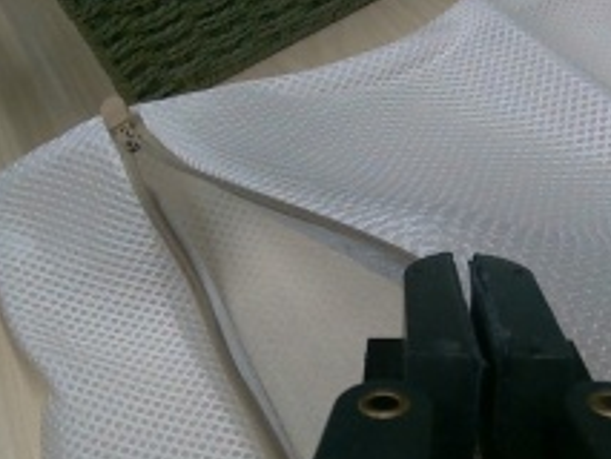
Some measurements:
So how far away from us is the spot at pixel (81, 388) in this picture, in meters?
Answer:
0.250
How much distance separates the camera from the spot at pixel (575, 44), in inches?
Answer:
11.5
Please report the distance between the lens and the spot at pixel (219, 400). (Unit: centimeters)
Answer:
23.6
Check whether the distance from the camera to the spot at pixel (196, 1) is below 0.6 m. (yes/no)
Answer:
yes
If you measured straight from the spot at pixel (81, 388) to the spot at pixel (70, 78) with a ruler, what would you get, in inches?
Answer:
7.5
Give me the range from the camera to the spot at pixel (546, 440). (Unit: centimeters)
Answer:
7.3
